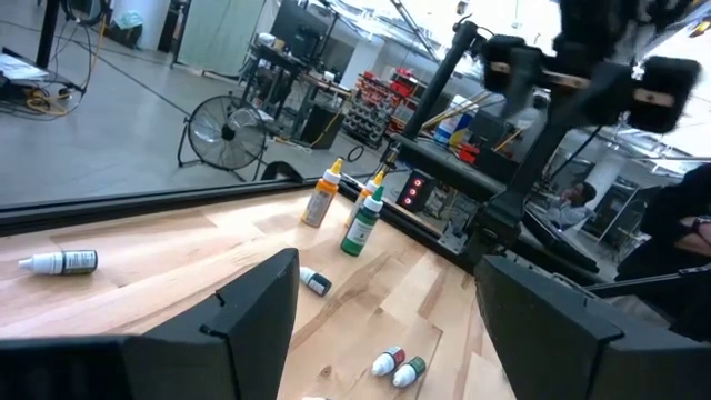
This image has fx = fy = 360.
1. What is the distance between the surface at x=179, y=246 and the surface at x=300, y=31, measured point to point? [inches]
141.9 inches
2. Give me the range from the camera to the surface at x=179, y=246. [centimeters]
40.6 centimeters
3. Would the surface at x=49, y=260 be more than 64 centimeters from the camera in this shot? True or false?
false
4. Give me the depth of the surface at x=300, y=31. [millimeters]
3535 millimeters
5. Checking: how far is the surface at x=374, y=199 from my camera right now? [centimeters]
56.4 centimeters
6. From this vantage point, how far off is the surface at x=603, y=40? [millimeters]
331 millimeters
